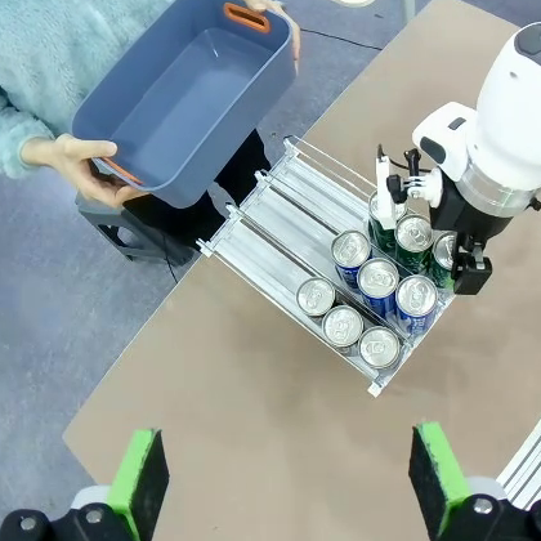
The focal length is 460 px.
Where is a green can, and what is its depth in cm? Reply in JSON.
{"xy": [414, 235], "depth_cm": 56.6}
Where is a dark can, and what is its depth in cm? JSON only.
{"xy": [417, 296], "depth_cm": 54.3}
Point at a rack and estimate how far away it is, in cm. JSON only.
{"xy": [275, 241], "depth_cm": 75.9}
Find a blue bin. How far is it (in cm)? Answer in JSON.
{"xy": [205, 74], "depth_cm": 62.9}
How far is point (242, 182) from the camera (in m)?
1.15
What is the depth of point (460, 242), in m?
0.47
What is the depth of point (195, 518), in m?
0.67
